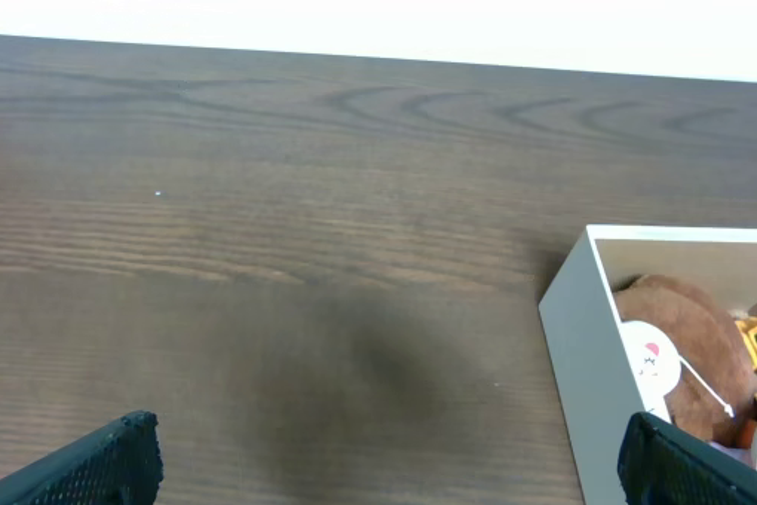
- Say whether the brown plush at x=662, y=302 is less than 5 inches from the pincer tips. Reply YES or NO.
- NO
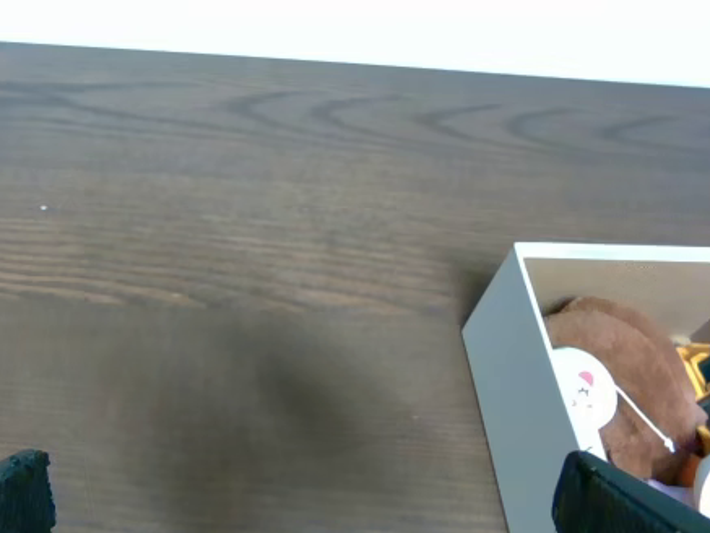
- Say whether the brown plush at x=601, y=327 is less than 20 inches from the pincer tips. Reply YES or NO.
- YES
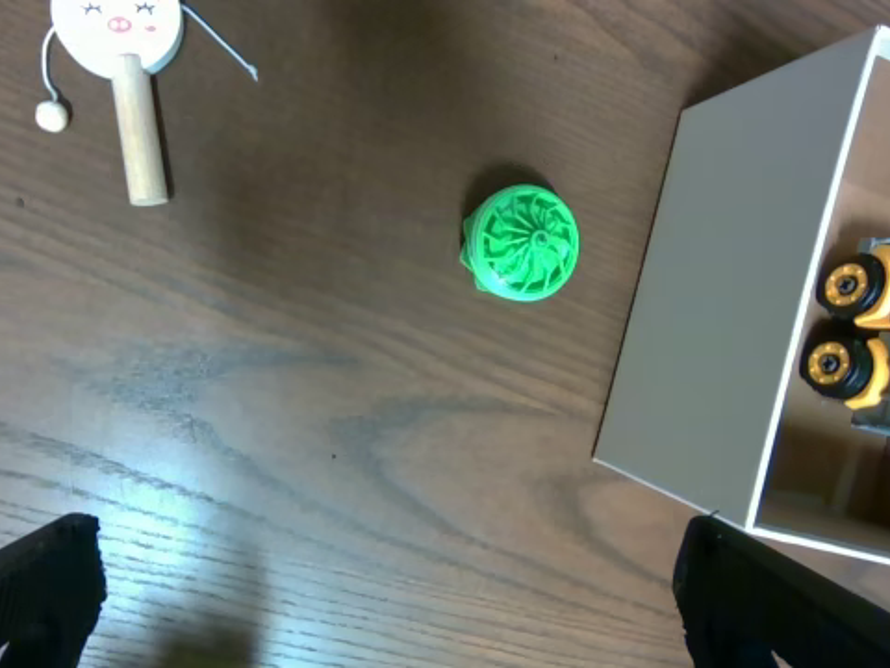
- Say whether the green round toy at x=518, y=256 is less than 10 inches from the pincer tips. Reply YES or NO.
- YES
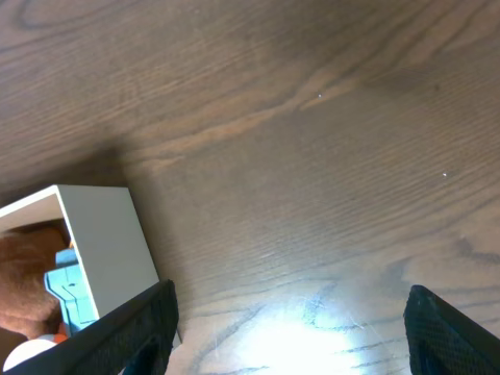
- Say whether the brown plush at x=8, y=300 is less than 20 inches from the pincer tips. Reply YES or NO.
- YES
